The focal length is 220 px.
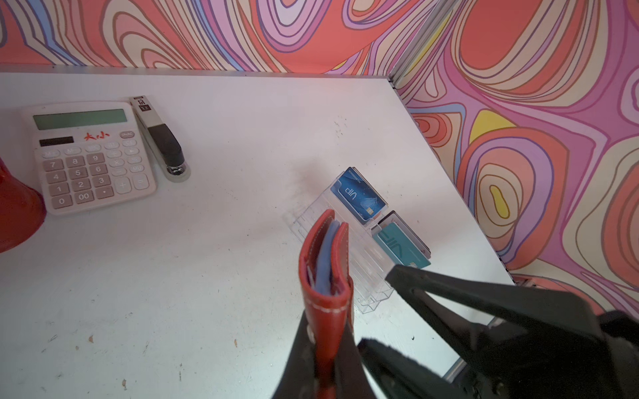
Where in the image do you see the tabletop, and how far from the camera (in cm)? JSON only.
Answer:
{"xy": [207, 276], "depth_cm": 33.2}

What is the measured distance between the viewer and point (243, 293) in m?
0.340

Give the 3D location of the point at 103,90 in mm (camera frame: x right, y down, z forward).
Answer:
(-381, -173, 392)

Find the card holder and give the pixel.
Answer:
(325, 273)

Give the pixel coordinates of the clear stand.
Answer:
[366,276]

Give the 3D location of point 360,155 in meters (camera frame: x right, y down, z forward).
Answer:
(0.102, -0.096, 0.565)

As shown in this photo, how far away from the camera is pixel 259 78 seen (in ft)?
1.797

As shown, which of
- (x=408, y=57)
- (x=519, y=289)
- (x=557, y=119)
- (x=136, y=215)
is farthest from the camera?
(x=408, y=57)

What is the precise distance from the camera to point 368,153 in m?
0.579

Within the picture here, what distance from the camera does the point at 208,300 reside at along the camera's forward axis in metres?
0.320

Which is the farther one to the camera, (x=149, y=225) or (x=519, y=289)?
(x=149, y=225)

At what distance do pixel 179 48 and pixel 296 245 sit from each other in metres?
0.452

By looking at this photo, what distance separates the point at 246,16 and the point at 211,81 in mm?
146

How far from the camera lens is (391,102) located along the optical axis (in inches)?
28.59

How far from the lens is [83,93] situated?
377 mm

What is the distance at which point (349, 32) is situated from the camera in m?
0.605

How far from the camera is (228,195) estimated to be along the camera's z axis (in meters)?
0.396

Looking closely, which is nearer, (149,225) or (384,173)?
(149,225)

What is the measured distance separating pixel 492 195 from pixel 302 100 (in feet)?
1.935

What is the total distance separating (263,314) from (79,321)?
0.216m
